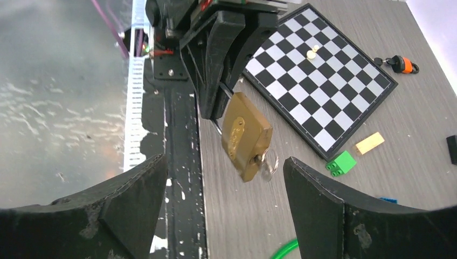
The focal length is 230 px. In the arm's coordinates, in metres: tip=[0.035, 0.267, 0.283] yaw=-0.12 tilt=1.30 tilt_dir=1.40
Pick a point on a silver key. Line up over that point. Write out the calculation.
Silver key: pixel (265, 163)
Going straight down, the gripper lands at: (199, 204)
Gap right in the image ~ 0.042 m
Gap up in the image ~ 0.010 m
Image right, in the arm's axes = (cos(yaw), sin(yaw)) = (cos(-0.12), sin(-0.12)) = (0.993, -0.120)
Image up, in the arm's axes = (-sin(yaw), cos(yaw)) = (0.120, 0.993)
Move = gap right * image right + gap up * image up = 0.042 * (0.993, -0.120) + 0.010 * (0.120, 0.993) = (0.043, 0.005) m
Goal = tip + move = (0.035, 0.267) + (0.043, 0.005) = (0.078, 0.272) m
Length of the move = sqrt(0.043**2 + 0.005**2) = 0.043 m
Already lined up (within 0.02 m)? 0.043 >= 0.02, so no
